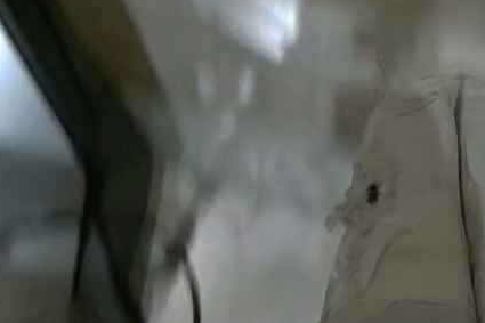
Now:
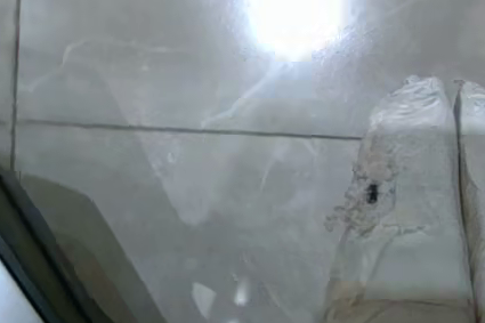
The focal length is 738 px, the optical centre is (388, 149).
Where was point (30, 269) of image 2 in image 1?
[34, 56]
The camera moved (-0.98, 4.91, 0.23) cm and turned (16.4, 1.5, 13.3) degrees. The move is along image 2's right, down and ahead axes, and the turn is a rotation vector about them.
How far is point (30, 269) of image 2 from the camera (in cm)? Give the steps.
In image 1: (34, 56)
Lens distortion: small
Without the rotation = (34, 56) rotated by (-16.4, -1.5, -13.3) degrees = (15, 357)
Shift in y = 357 - 269 = 88 px
Pixels from centre = 357 - 149 = 208 px
Depth = (focal length * move down - pixels from centre * move ahead) / shift = (738 * 4.91 - 208 * 0.23) / 88 = (3623.58 - 47.84) / 88 = 3575.74 / 88 = 40.6 cm
